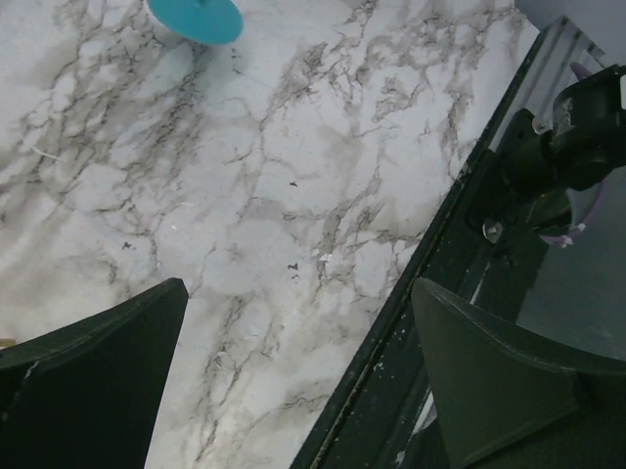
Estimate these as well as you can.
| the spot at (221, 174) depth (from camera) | 34 centimetres |
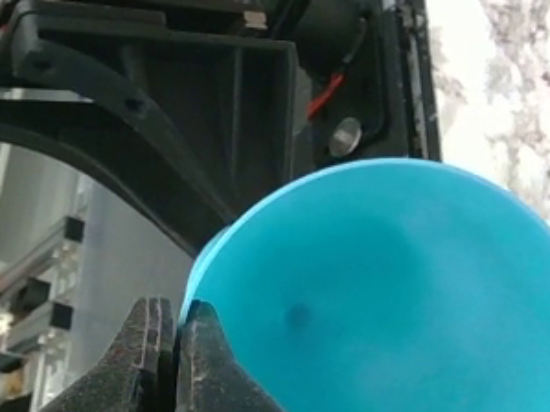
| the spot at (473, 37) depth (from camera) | 47 centimetres |
